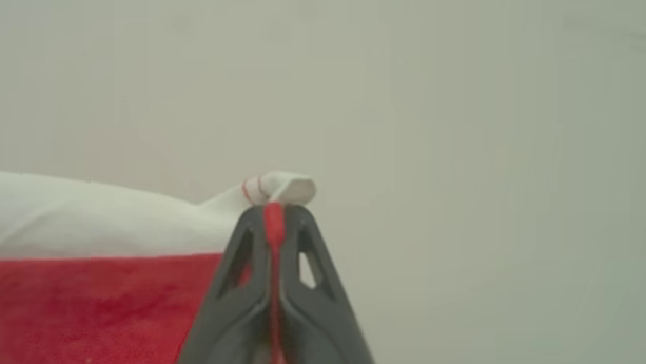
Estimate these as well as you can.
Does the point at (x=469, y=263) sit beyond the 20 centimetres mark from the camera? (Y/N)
Y
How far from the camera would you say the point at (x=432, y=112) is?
30.5 centimetres
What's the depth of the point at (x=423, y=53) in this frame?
30.7 centimetres
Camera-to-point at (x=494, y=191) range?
31.7 centimetres
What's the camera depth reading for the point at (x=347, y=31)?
31.4 centimetres
